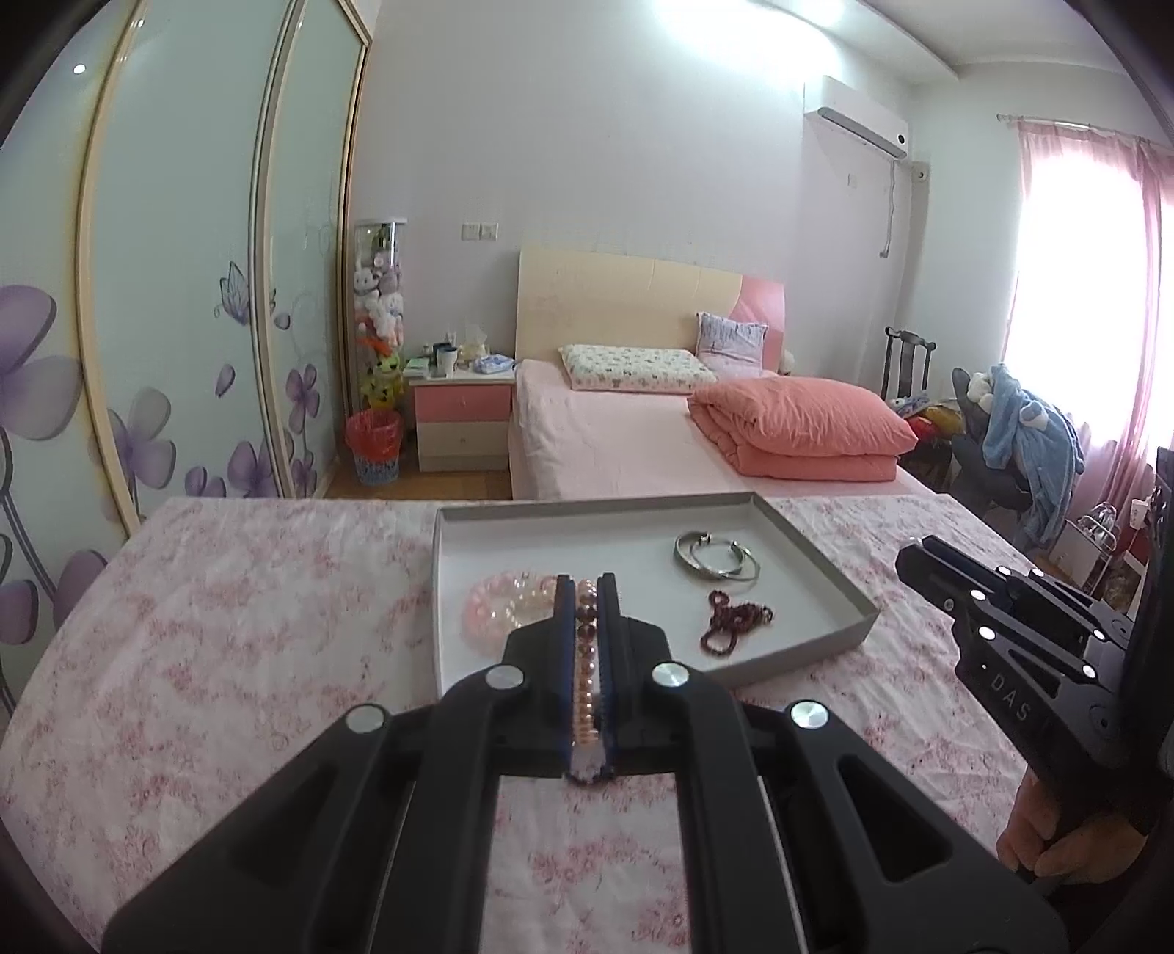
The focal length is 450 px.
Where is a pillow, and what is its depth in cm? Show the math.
Location: (635, 368)
Opposite edges: (563, 366), (714, 374)
Apparent size = sqrt((714 - 563)**2 + (374 - 366)**2) = 151 px
Real size ~ 67.6 cm
Depth = focal length * real size / apparent size = 450 * 67.6 / 151 = 201.5 cm
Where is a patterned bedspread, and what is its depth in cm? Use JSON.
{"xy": [221, 661], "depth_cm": 22.3}
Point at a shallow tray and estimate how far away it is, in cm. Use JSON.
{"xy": [822, 639], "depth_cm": 27.0}
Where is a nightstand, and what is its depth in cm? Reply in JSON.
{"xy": [463, 419], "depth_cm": 194.9}
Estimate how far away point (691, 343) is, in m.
2.27
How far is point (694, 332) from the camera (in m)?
2.25
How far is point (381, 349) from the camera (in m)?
1.88
